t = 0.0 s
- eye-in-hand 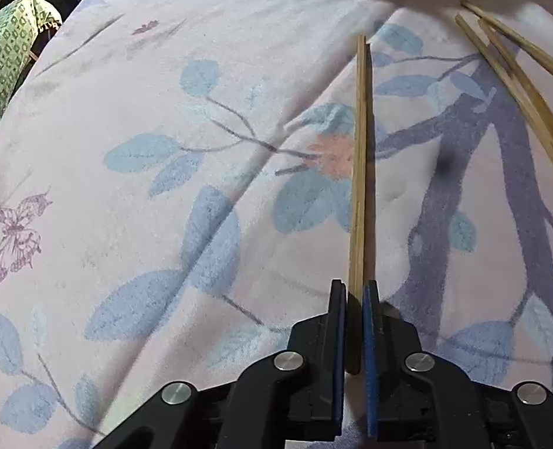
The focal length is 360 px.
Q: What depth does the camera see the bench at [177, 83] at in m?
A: 0.210
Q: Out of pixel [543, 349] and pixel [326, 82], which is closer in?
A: pixel [543, 349]
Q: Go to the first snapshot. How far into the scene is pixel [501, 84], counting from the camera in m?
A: 0.172
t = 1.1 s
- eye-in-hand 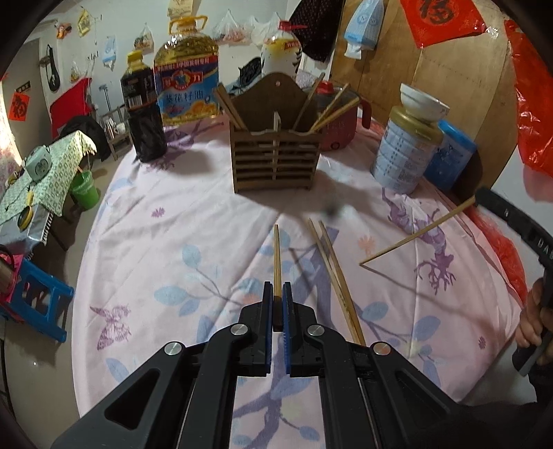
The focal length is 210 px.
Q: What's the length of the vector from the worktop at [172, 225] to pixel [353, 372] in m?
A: 0.322
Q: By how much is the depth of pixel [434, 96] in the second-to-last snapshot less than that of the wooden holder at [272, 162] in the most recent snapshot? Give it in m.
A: 0.156
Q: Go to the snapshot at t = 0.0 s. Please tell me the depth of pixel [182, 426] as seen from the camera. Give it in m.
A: 0.065
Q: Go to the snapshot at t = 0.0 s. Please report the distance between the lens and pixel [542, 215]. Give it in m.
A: 0.129
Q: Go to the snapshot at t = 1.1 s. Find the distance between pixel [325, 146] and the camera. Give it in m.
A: 0.453
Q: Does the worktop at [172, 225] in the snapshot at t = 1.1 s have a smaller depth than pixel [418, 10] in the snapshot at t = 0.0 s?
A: nope
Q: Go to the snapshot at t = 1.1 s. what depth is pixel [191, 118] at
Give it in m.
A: 0.442
